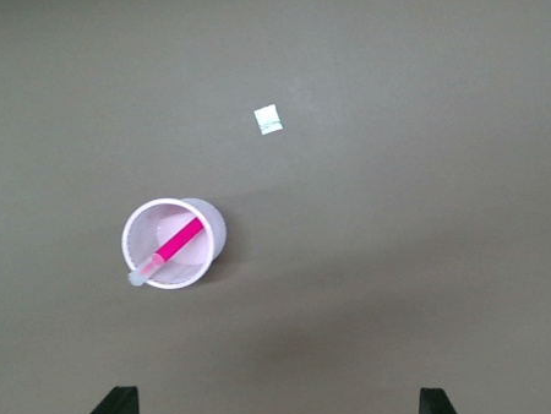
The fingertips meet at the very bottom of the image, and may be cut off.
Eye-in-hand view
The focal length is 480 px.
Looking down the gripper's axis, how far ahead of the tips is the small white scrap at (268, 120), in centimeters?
Approx. 39 centimeters.
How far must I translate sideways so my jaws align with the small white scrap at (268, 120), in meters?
From here, 0.04 meters left.
